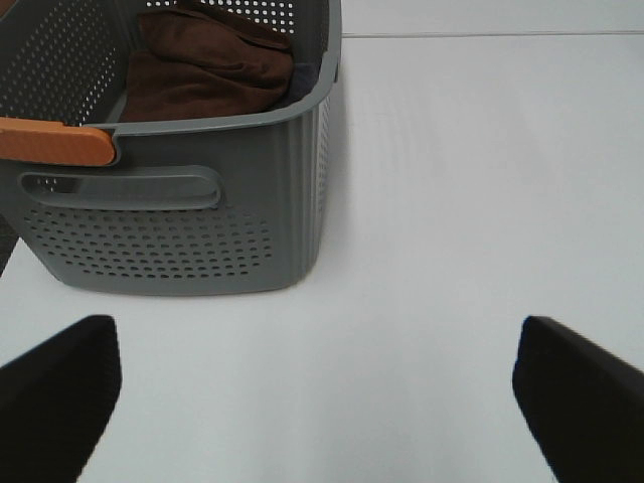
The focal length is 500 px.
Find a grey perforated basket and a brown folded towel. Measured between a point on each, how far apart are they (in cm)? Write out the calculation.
Grey perforated basket: pixel (181, 231), depth ~ 31.6 cm
Brown folded towel: pixel (207, 70), depth ~ 49.3 cm
Gap in the image plane ~ 15.7 cm
Depth gap = 49.3 - 31.6 = 17.7 cm
Total distance = sqrt(gap in the image plane**2 + depth gap**2) = sqrt(15.7**2 + 17.7**2) = 23.7 cm
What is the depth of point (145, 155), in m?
0.261
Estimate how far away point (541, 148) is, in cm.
48.2
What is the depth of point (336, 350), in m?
0.356
